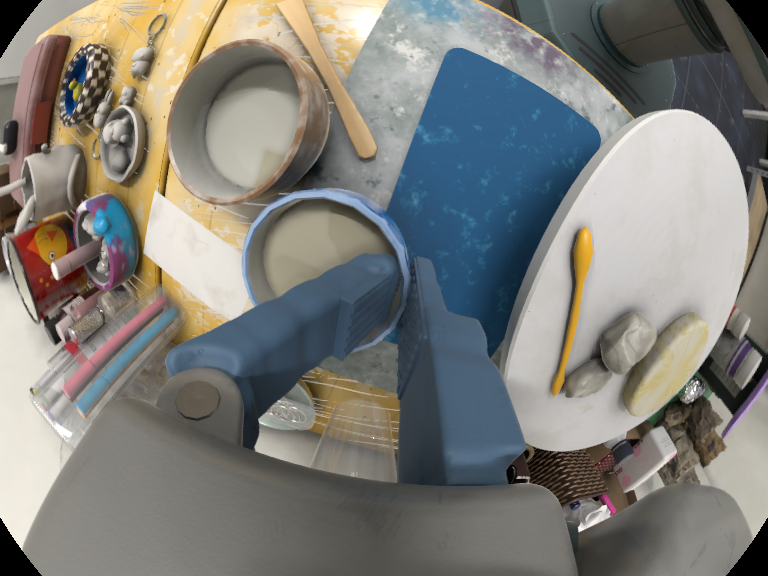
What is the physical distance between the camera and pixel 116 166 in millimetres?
129

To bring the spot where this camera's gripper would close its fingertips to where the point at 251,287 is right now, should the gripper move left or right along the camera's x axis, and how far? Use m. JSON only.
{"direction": "left", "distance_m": 0.080}

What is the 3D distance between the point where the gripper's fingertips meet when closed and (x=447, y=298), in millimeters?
50

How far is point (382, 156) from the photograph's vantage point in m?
0.14

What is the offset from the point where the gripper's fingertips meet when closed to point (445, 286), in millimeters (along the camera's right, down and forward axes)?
(30, 2, 33)

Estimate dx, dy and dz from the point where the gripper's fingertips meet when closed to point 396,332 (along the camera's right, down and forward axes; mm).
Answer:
(-2, 36, 52)

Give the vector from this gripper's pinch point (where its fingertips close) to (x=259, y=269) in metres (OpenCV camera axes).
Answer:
(-0.078, -0.007, -0.009)

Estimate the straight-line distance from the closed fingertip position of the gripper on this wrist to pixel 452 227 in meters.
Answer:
0.05

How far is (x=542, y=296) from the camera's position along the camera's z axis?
10.4 centimetres

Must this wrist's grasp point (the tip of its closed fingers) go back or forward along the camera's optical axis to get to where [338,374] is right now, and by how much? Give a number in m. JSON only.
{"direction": "forward", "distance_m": 0.077}

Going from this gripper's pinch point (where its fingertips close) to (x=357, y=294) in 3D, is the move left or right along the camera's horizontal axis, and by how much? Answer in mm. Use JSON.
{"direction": "left", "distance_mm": 20}

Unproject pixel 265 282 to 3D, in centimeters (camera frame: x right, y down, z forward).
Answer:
(-6.6, -0.3, 14.1)

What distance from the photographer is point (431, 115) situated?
5.09 inches

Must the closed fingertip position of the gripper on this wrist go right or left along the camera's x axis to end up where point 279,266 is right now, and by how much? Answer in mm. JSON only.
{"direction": "left", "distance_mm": 68}

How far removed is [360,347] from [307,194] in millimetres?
78

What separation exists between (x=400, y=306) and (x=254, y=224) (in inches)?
3.05

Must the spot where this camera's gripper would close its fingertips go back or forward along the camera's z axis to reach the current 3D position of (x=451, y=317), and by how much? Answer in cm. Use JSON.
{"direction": "back", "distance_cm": 5.9}

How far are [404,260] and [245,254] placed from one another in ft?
0.25

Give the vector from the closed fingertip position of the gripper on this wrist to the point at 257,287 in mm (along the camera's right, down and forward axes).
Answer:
(-79, 3, -11)

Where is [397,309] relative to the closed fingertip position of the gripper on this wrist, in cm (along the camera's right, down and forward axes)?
(-0.5, 1.3, -2.0)
